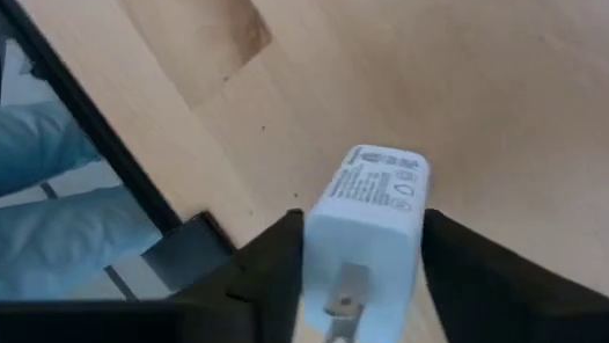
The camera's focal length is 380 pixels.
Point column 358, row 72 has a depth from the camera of 11.5 cm.
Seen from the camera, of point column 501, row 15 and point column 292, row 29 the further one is point column 292, row 29.
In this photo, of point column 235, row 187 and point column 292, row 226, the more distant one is point column 235, row 187.
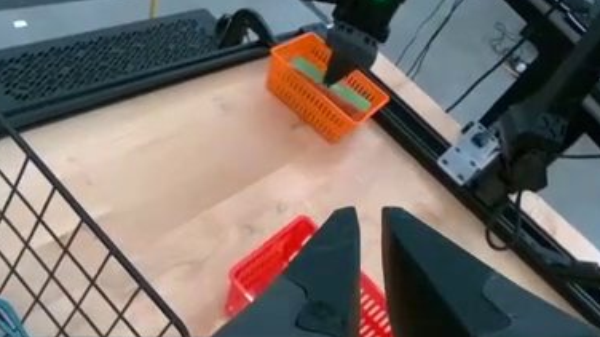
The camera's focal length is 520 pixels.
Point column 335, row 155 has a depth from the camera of 67.9 cm.
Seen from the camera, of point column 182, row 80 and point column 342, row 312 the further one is point column 182, row 80.
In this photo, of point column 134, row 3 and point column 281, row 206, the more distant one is point column 134, row 3.
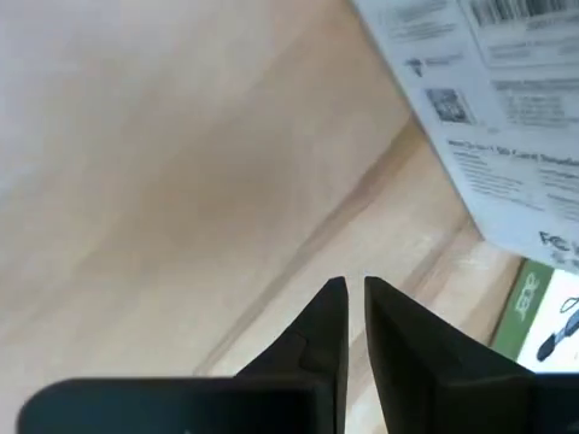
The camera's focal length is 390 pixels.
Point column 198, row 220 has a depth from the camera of 11.4 cm.
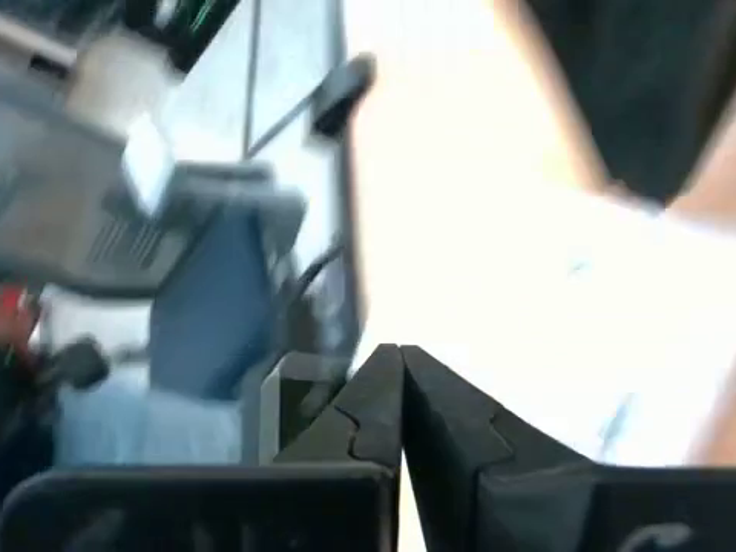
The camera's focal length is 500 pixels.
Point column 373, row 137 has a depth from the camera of 26.0 cm.
